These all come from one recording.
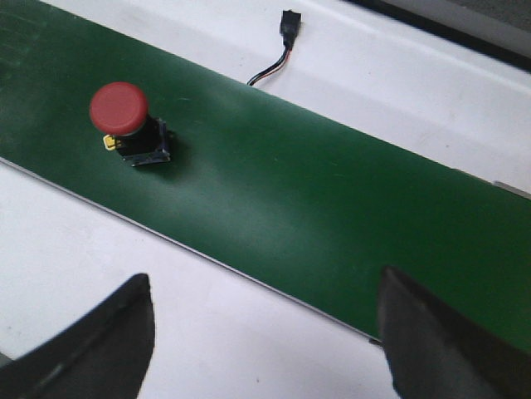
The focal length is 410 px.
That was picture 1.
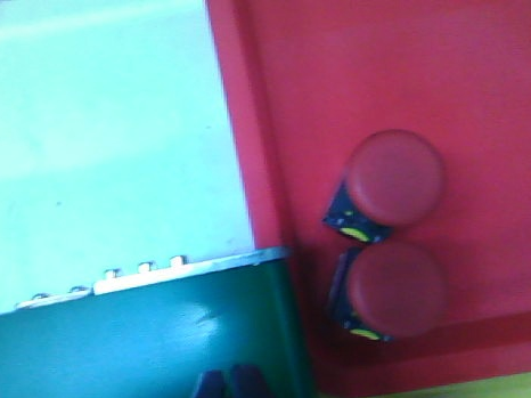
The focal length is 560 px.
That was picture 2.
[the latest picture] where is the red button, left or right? Right
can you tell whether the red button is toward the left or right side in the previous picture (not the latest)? Left
